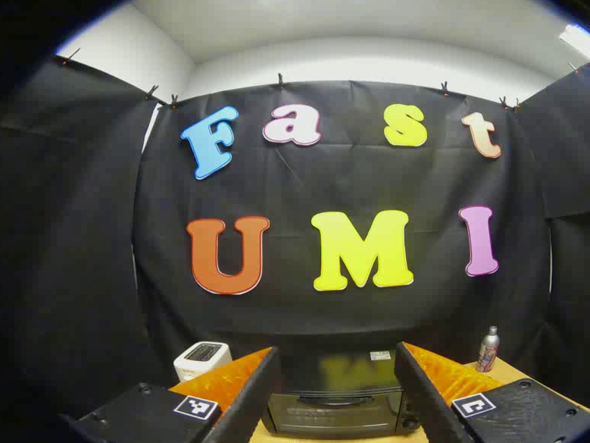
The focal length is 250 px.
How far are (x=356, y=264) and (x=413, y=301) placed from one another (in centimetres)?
23.6

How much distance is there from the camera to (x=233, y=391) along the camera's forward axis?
8.2 cm

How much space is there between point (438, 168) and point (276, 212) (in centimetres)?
63.6

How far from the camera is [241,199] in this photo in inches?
33.03

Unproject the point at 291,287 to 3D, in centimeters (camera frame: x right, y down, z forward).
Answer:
(-1.4, 23.3, 73.0)

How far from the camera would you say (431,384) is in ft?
0.23

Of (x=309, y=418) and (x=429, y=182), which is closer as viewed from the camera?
(x=309, y=418)

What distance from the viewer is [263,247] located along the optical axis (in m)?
0.78

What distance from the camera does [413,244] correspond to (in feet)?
2.41

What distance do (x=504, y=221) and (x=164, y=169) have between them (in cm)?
135.2

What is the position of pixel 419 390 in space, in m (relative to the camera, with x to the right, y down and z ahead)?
(0.055, 0.090, 0.076)

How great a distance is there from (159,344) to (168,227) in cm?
49.9

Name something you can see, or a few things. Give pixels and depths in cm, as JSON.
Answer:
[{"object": "closed oven", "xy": [335, 403], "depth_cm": 29.0}]

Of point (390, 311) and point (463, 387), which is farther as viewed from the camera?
point (390, 311)

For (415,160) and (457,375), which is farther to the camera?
(415,160)

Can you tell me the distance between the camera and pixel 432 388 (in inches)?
2.67

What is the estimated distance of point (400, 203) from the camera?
784 millimetres

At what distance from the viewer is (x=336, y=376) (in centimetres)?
37.8
